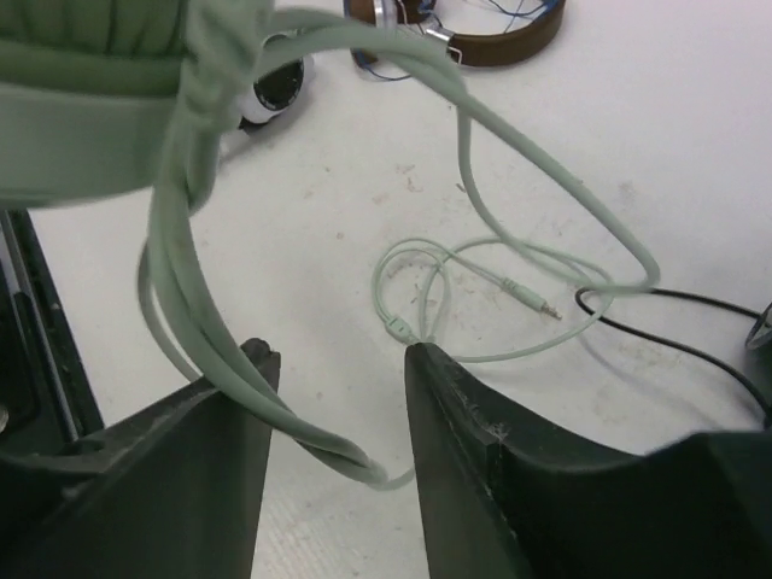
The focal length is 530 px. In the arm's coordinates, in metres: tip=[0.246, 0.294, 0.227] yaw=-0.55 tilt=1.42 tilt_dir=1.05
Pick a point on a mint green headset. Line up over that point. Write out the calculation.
Mint green headset: at (29, 103)
Where the gripper would land: (340, 352)
Gap right in the image ≈ -0.017 m
Gap up in the image ≈ -0.008 m (measured parallel to the ground, though from here the point appears above the landing spot)
Image right, in the arm's axes = (cos(yaw), sin(yaw)) = (cos(-0.55), sin(-0.55)) = (0.853, -0.523)
Image up, in the arm's axes = (-sin(yaw), cos(yaw)) = (0.523, 0.853)
Move = gap right × image right + gap up × image up = -0.017 × (0.853, -0.523) + (-0.008) × (0.523, 0.853) = (-0.019, 0.002) m
Target = tip + move = (0.246, 0.294) + (-0.019, 0.002) = (0.227, 0.296) m
Length of the move = √((-0.019)² + 0.002²) = 0.019 m
Lined up to begin with (within 0.02 m)? 0.019 < 0.02, so yes
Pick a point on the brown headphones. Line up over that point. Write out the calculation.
Brown headphones: at (506, 48)
Where the gripper would land: (340, 352)
Gap right in the image ≈ 0.113 m
Gap up in the image ≈ 0.379 m
Image right, in the arm's axes = (cos(yaw), sin(yaw)) = (cos(-0.55), sin(-0.55)) = (0.853, -0.523)
Image up, in the arm's axes = (-sin(yaw), cos(yaw)) = (0.523, 0.853)
Move = gap right × image right + gap up × image up = 0.113 × (0.853, -0.523) + 0.379 × (0.523, 0.853) = (0.295, 0.264) m
Target = tip + move = (0.246, 0.294) + (0.295, 0.264) = (0.541, 0.558) m
Length of the move = √(0.295² + 0.264²) = 0.396 m
Lined up to begin with (within 0.02 m)? 0.396 ≥ 0.02, so no
